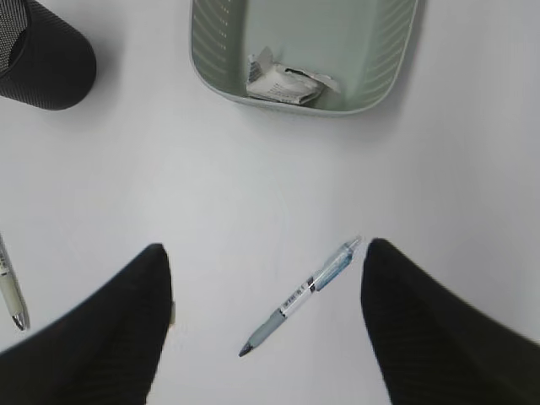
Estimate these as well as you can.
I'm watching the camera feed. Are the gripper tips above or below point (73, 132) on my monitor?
below

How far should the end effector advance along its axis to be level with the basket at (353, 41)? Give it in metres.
0.282

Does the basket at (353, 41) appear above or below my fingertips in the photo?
above

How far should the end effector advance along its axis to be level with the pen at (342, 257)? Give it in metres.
0.203

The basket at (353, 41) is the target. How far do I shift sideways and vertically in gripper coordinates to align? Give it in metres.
right by 0.080, up by 0.039

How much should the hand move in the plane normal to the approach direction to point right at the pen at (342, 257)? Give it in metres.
right by 0.069, down by 0.133

